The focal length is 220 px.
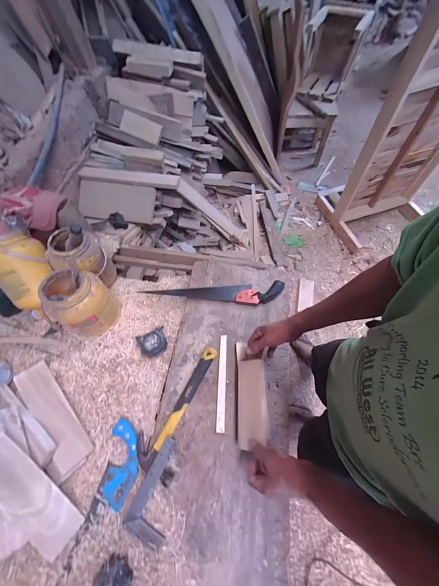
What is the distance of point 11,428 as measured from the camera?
0.494 metres

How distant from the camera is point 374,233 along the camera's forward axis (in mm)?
1790

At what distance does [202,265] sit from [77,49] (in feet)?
4.224

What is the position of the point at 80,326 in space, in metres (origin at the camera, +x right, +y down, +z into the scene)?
(-0.403, 0.097, 0.623)

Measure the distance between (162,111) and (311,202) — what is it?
1.507 m

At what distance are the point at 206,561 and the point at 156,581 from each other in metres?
0.107

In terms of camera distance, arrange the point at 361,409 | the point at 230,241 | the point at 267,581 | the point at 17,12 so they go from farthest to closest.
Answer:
the point at 230,241, the point at 17,12, the point at 267,581, the point at 361,409

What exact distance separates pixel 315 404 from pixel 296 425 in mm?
170

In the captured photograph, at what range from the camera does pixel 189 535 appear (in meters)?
0.473

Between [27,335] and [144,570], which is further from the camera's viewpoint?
[27,335]

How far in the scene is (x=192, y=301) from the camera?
0.763 m

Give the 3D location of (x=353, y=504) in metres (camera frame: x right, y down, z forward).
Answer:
(0.192, 0.304, 0.310)

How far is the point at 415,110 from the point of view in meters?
1.241

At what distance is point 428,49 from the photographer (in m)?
0.936

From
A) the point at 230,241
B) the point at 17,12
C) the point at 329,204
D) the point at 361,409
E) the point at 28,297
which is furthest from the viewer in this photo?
the point at 329,204

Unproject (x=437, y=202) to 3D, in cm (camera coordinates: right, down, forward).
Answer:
(197.3, -81.5, 194.7)

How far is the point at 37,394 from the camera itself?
1.880 feet

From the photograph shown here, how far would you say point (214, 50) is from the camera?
1.215 metres

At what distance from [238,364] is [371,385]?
1.251ft

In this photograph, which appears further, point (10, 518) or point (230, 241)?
point (230, 241)

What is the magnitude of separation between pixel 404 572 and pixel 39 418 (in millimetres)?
739

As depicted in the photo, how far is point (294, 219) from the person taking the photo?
1907 millimetres
